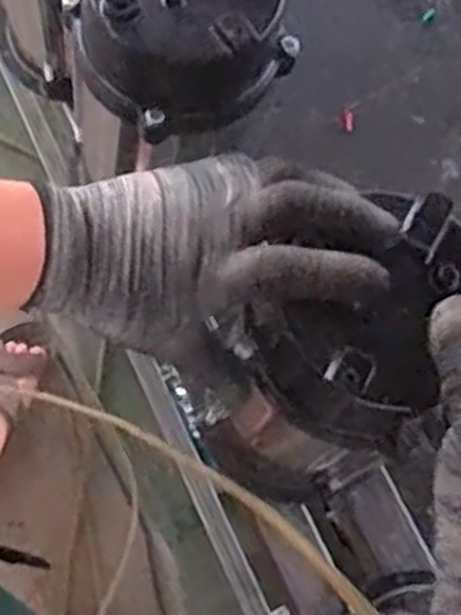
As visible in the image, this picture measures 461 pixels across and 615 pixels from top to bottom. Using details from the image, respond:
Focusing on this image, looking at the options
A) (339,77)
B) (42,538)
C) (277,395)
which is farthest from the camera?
(42,538)

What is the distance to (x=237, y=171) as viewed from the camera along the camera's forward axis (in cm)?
47.3

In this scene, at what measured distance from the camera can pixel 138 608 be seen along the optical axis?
4.586 ft

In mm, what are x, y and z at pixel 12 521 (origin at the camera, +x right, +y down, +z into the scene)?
(-341, 331, 1400)

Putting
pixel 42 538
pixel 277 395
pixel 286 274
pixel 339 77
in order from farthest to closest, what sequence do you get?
pixel 42 538 → pixel 339 77 → pixel 277 395 → pixel 286 274

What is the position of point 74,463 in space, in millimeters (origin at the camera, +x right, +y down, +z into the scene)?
(-247, 243, 1420)

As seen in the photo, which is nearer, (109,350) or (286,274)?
(286,274)

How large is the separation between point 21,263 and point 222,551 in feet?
3.087

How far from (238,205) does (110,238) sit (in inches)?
2.68

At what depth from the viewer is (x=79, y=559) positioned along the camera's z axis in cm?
140.1

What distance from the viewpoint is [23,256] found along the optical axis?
0.423 meters

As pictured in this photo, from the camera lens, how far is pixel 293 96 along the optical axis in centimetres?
76.7

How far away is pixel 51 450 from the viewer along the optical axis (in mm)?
1414

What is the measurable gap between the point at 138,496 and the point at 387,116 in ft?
2.764

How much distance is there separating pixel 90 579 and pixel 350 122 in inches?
36.17

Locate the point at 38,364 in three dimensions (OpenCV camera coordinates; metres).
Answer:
(-0.309, 0.092, 1.428)

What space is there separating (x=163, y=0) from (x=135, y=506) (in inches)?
42.03

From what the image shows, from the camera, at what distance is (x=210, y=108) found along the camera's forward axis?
520 mm

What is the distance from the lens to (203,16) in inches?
18.69

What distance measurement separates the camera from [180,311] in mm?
461

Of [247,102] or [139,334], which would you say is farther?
[247,102]

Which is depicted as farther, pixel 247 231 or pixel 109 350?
pixel 109 350

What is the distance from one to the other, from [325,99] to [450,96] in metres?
0.106
